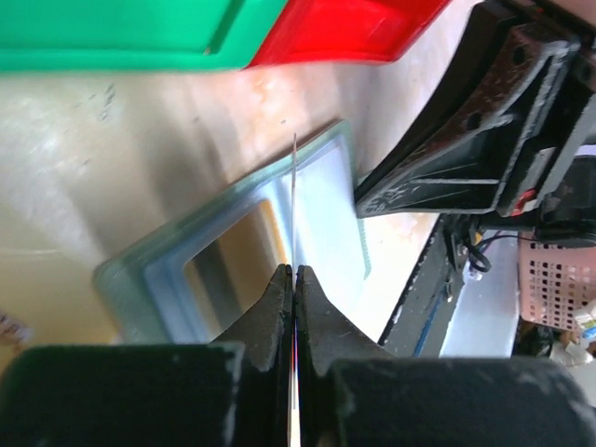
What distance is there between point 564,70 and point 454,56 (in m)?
0.052

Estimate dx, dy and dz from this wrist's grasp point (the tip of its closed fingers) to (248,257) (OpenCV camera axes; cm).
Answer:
(-2.0, -0.5, 2.3)

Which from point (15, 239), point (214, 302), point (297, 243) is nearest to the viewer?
point (15, 239)

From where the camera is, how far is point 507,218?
1.426ft

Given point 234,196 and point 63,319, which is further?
point 234,196

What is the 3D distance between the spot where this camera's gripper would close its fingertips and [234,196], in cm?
4.2

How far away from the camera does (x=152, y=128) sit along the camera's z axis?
13.3 cm

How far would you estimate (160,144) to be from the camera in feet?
0.447

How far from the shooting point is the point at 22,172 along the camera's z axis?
103 millimetres

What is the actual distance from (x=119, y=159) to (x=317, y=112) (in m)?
0.116

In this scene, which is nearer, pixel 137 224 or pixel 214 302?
pixel 137 224

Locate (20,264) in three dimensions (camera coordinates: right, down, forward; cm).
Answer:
(-7.3, 1.1, 10.4)

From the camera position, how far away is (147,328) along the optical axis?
5.40 inches

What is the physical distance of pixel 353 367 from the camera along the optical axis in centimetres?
3.6

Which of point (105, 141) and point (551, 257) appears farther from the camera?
point (551, 257)

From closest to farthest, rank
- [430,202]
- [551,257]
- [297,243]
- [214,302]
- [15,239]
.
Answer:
[15,239] → [214,302] → [297,243] → [430,202] → [551,257]

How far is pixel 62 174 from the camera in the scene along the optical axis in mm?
111

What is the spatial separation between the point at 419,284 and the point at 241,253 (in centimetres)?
23.6

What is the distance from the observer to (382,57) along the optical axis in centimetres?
19.6

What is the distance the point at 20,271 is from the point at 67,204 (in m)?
0.021

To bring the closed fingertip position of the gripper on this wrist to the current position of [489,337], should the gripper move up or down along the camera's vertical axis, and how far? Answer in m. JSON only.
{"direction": "down", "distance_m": 0.163}

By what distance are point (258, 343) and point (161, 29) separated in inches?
2.92

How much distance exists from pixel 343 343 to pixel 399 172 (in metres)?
0.154

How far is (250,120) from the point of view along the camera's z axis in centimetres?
17.2

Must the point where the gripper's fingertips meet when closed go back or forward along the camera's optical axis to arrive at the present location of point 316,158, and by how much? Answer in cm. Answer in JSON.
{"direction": "forward", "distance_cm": 5.4}

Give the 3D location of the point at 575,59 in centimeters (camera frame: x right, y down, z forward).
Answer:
(11.6, -6.9, 16.7)

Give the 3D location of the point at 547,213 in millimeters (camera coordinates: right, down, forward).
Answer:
(252, -10, 405)
